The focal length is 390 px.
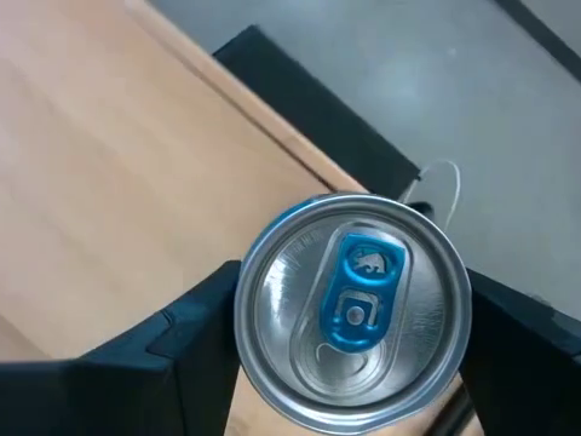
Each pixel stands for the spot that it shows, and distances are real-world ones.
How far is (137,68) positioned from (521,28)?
1.51 metres

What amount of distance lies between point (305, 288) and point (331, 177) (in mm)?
203

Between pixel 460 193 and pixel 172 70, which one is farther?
pixel 460 193

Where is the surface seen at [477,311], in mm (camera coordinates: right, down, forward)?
(41, 21, 83)

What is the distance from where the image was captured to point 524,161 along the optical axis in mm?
1280

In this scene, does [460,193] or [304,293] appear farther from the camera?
[460,193]

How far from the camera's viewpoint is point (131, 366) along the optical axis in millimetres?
56

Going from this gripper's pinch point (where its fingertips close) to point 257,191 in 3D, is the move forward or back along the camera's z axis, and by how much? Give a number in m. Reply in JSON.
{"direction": "forward", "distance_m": 0.162}

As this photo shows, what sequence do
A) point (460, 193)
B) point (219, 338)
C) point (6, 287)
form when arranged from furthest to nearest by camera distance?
point (460, 193) → point (6, 287) → point (219, 338)

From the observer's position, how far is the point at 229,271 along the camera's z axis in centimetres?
9.9

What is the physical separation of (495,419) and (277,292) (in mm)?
52

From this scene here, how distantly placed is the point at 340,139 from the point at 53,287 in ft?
1.96

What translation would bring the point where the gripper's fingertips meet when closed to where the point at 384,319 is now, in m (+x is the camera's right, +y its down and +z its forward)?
(0.002, 0.004, -0.025)

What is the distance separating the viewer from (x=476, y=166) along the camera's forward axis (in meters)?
1.27

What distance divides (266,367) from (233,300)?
0.02 metres

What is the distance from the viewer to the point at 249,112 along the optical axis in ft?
0.92

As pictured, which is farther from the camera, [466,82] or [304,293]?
[466,82]

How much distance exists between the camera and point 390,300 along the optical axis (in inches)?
3.27

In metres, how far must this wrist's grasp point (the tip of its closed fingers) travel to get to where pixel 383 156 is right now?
0.69

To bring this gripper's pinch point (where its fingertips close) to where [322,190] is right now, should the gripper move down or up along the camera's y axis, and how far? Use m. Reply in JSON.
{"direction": "up", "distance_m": 0.037}

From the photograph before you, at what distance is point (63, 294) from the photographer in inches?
10.26

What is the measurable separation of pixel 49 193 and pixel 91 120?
5.5cm

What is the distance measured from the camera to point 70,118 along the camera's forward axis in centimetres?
26.9

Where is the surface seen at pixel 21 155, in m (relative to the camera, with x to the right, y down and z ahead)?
(-0.174, -0.041, 0.266)

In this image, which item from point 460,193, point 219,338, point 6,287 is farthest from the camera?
point 460,193

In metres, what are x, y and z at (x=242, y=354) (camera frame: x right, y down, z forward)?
(-0.010, 0.028, 0.082)

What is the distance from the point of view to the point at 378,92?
127.7cm
